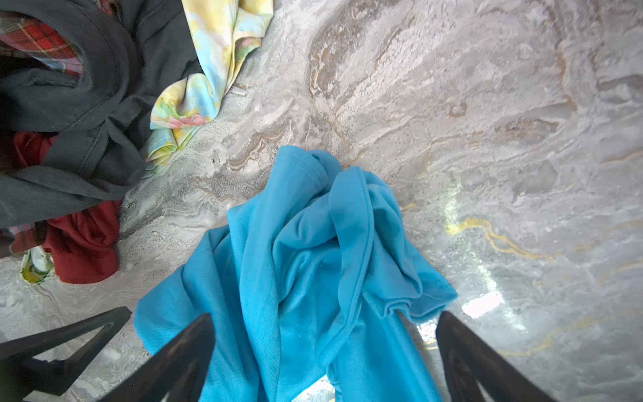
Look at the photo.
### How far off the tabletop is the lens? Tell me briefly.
The camera is at 21.5 cm.

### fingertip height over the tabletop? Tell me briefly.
The tips are 12.3 cm up.

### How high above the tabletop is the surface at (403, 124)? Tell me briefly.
Its height is 0.0 cm.

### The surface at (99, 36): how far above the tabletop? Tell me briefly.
It's 9.4 cm up.

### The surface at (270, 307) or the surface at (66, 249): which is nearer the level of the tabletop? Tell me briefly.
It's the surface at (66, 249).

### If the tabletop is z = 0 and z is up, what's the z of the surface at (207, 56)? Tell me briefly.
Its height is 3.7 cm.

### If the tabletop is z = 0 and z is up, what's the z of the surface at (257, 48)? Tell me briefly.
Its height is 0.0 cm.

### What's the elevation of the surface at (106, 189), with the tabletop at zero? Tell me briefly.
It's 5.4 cm up.

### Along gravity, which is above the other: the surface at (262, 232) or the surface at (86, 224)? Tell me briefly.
The surface at (262, 232) is higher.

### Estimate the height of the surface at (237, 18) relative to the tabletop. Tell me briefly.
It's 2.4 cm up.

